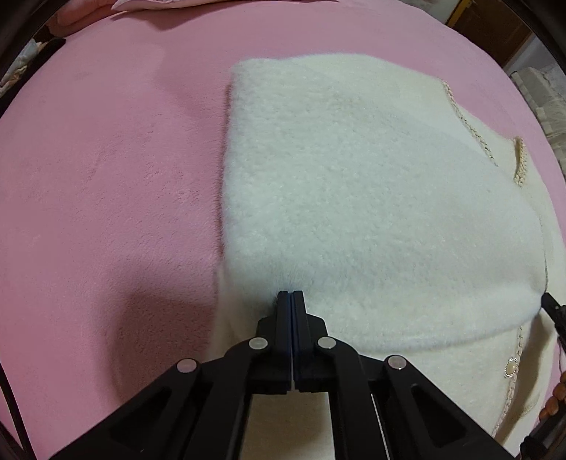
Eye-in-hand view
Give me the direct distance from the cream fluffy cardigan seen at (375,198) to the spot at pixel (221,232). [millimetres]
About 87 mm apart.

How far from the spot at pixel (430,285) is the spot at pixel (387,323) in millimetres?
It comes to 38 mm.

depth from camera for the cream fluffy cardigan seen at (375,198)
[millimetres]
122 mm.

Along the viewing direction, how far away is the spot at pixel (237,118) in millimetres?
About 126 mm.

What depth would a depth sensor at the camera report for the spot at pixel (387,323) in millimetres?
Roughly 106 mm from the viewpoint.

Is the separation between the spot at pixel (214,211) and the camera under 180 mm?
Yes.

